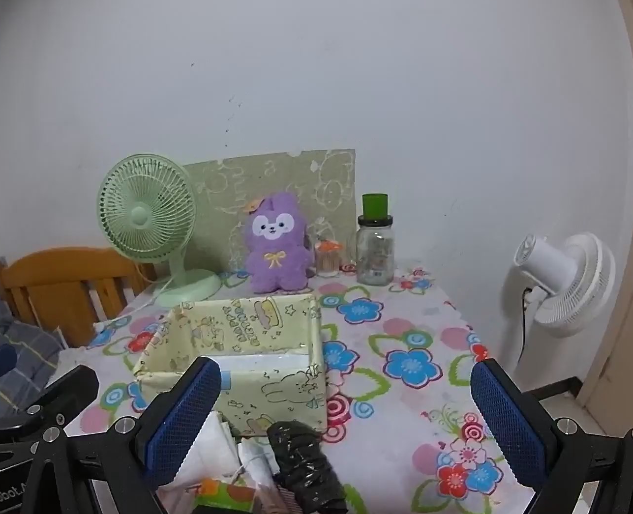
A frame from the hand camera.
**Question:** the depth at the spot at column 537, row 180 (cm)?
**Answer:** ~66.7 centimeters

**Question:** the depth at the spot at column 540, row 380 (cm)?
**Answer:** ~93.3 centimeters

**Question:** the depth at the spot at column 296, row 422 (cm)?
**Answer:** ~26.8 centimeters

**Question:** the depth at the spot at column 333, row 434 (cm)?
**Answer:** ~28.4 centimeters

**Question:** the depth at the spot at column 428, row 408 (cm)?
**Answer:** ~30.1 centimeters

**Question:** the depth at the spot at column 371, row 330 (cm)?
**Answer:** ~46.8 centimeters

